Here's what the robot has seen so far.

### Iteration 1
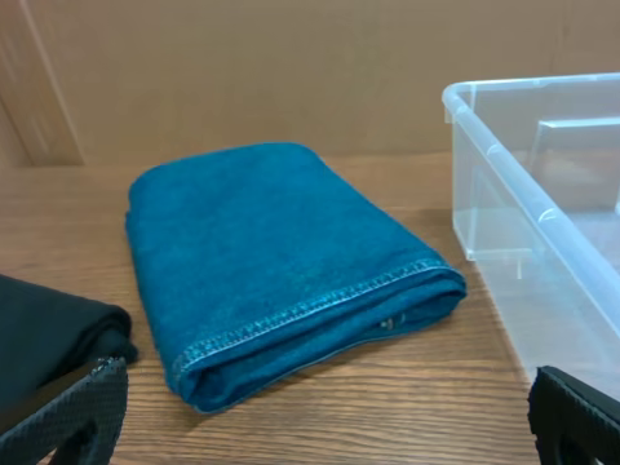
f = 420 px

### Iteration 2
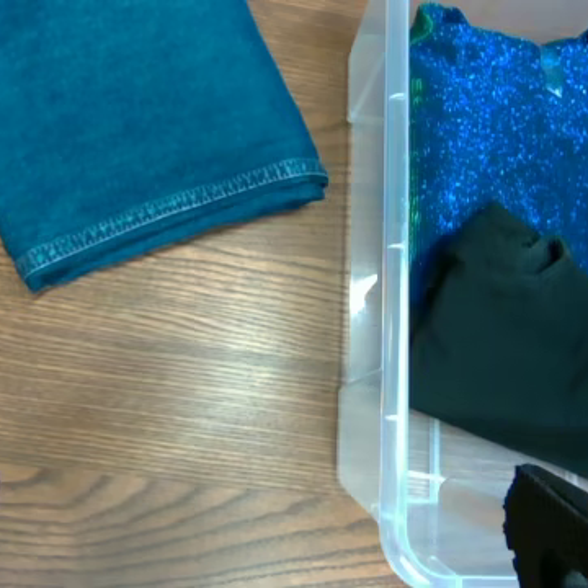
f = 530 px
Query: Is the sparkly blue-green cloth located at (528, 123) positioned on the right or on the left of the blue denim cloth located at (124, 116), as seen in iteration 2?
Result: right
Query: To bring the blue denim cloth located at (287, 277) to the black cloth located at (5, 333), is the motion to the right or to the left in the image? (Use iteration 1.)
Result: left
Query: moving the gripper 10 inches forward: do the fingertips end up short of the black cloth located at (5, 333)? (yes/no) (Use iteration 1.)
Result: no
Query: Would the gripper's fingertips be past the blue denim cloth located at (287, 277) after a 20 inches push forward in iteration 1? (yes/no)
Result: yes
